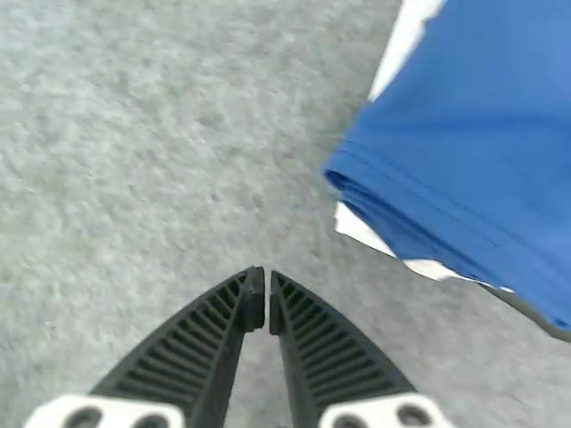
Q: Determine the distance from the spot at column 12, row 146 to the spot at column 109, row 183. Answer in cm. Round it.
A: Roughly 7 cm.
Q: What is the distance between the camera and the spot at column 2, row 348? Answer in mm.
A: Roughly 258 mm.
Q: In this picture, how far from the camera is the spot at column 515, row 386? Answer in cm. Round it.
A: Roughly 27 cm.
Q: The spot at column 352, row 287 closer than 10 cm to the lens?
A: No.
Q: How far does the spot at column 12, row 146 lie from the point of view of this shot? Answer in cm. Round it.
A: Roughly 26 cm.
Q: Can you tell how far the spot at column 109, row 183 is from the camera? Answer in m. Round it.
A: Roughly 0.26 m.
